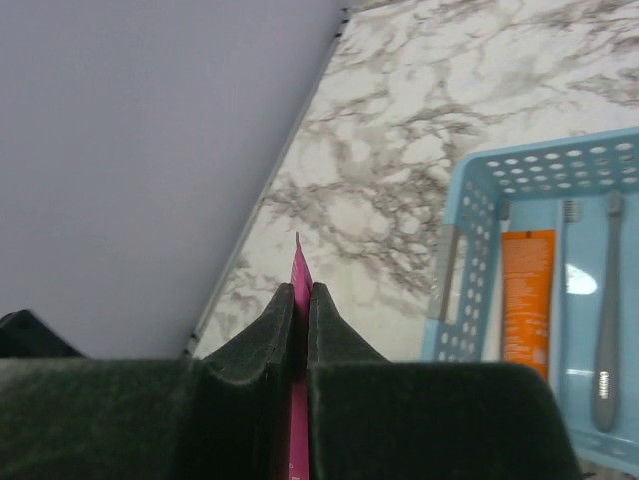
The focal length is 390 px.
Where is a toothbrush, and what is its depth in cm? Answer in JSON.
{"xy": [606, 360], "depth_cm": 28.2}
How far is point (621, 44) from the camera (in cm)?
36.5
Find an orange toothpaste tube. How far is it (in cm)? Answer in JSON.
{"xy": [529, 250], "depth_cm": 34.1}
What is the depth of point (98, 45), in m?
0.51
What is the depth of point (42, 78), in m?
0.48
